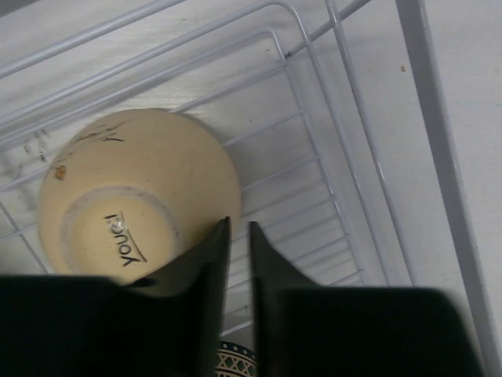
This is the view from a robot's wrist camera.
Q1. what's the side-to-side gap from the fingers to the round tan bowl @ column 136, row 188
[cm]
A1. 3.7 left

